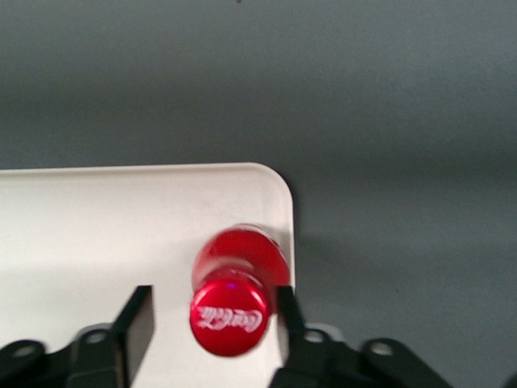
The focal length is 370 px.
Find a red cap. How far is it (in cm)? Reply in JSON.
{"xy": [231, 311], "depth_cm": 13.6}
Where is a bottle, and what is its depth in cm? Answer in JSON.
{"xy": [239, 268], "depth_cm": 14.6}
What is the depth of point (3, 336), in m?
0.296
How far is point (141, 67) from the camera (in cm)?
31.3
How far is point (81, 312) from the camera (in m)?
0.294
